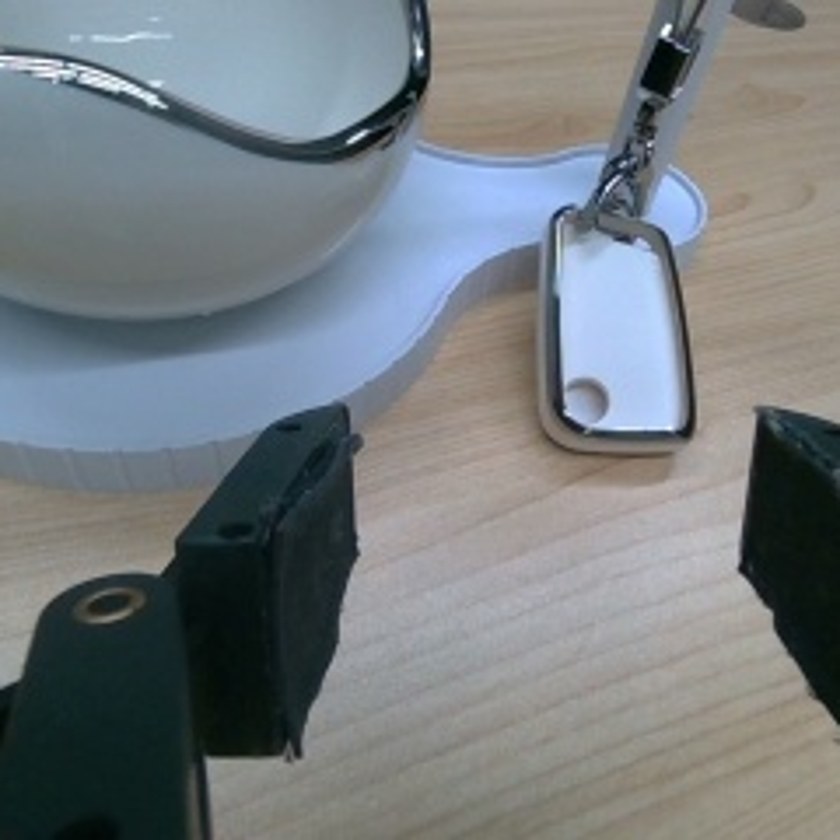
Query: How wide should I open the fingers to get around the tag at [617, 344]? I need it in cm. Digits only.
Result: 3.9
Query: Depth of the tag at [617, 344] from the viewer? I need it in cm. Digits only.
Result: 20.1
